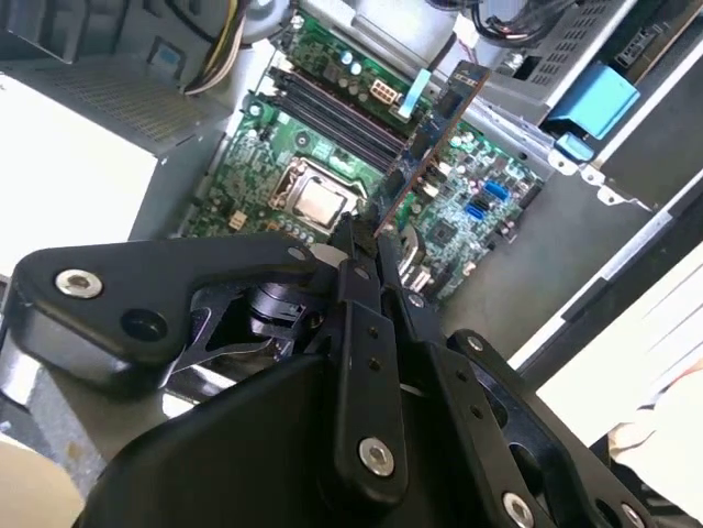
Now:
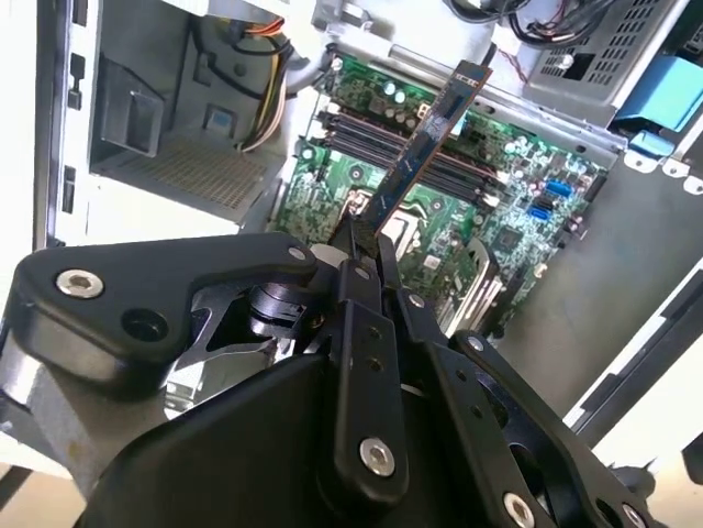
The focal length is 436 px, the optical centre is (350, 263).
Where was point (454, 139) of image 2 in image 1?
[403, 122]
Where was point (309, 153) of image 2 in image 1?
[256, 110]
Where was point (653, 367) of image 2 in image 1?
[547, 367]
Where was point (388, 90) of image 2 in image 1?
[345, 59]
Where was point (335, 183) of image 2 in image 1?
[280, 146]
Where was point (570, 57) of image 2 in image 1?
[521, 58]
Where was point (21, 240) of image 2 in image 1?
out of view
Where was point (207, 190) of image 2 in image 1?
[131, 119]
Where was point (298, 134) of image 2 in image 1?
[247, 88]
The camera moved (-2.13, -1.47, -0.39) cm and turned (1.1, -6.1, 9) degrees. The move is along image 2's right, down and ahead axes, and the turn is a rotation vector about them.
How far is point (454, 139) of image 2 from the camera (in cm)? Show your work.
In image 1: (403, 122)
Lens distortion: small
With the camera's turn undone = (403, 122) rotated by (-1.1, 6.1, -9) degrees = (428, 119)
Parallax in x = 428 - 454 = -26 px
Pixels from centre = 428 - 350 = 78 px
Depth = (focal length × move right - pixels from centre × move ahead) / parallax = (436 × (-2.13) - 78 × (-0.39)) / (-26) = (-928.68 - (-30.42)) / (-26) = -898.26 / (-26) = 34.5 cm
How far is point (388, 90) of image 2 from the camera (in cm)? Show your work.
In image 1: (345, 59)
Lens distortion: small
With the camera's turn undone = (345, 59) rotated by (-1.1, 6.1, -9) degrees = (360, 69)
Parallax in x = 360 - 388 = -28 px
Pixels from centre = 360 - 350 = 10 px
Depth = (focal length × move right - pixels from centre × move ahead) / parallax = (436 × (-2.13) - 10 × (-0.39)) / (-28) = (-928.68 - (-3.9)) / (-28) = -924.78 / (-28) = 33.0 cm
